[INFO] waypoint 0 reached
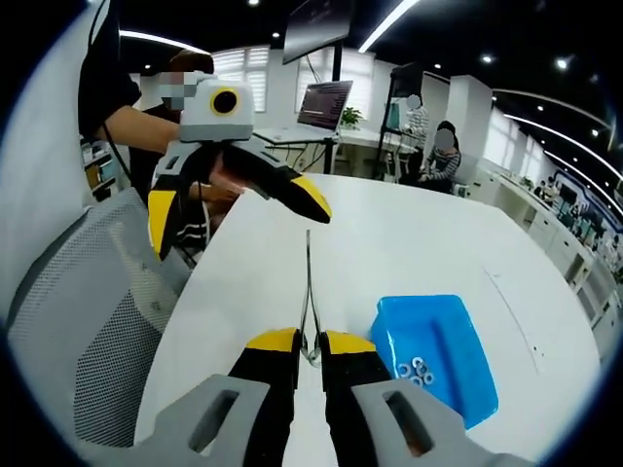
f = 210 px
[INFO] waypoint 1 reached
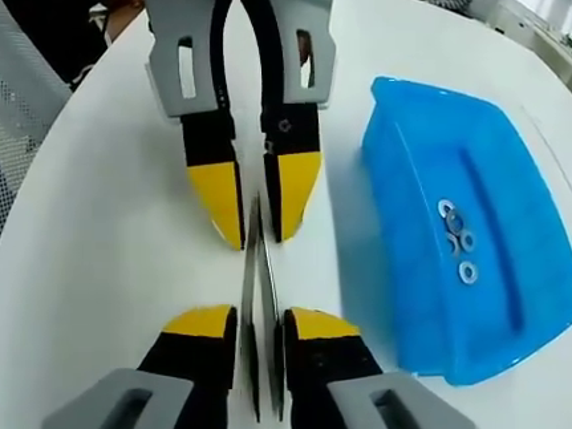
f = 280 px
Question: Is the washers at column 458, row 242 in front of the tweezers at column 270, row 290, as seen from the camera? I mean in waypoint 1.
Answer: no

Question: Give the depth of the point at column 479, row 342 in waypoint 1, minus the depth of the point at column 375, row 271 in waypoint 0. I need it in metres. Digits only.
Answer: -0.194

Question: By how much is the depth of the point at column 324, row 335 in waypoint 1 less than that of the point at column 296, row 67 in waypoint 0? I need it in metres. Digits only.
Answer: 3.025

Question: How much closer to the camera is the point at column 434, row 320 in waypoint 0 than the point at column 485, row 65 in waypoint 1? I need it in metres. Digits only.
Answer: 0.109

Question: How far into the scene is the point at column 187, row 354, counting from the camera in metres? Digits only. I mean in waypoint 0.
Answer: 0.170

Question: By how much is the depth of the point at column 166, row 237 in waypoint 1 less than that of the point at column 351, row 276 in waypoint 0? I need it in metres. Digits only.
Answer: 0.163

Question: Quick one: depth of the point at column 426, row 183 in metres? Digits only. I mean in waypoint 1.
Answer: 0.178

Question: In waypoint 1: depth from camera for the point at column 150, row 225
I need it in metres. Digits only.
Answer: 0.142

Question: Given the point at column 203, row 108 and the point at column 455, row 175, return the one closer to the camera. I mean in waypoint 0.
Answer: point at column 203, row 108

